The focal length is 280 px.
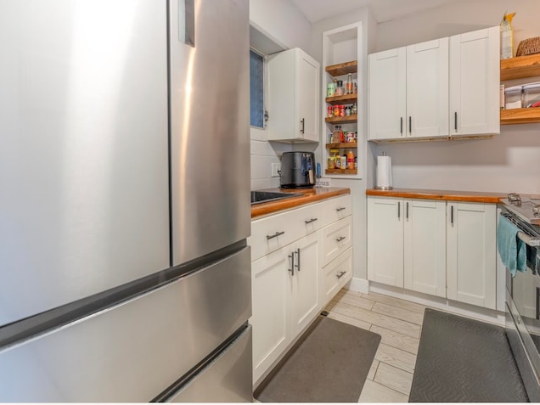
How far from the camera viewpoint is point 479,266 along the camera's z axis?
202 centimetres

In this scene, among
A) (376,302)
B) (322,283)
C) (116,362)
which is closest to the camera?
(116,362)

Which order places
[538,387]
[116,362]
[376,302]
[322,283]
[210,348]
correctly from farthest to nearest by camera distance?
[376,302], [322,283], [538,387], [210,348], [116,362]

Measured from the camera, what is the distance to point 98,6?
0.55 meters

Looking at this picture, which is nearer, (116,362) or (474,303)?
(116,362)

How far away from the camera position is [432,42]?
2.16 metres

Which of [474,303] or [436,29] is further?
[436,29]

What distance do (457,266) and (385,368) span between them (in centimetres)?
105

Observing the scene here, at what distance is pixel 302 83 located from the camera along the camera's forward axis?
229 cm

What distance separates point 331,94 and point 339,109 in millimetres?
157

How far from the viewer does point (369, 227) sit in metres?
2.43

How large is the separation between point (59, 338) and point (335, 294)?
1.99 meters

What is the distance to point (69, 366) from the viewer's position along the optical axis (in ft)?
1.77

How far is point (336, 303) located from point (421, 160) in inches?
58.8

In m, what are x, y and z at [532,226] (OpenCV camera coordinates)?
(1.19, 0.11, 1.26)

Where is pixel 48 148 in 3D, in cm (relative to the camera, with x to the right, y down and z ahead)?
(-39, -10, 49)

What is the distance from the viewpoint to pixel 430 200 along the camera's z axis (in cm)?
215

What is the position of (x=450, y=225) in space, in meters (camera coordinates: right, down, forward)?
(1.36, 0.17, 2.09)

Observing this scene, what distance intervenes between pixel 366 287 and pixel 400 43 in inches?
89.3

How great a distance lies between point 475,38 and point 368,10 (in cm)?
88

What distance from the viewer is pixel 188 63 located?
0.75 metres

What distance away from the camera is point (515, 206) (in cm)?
158
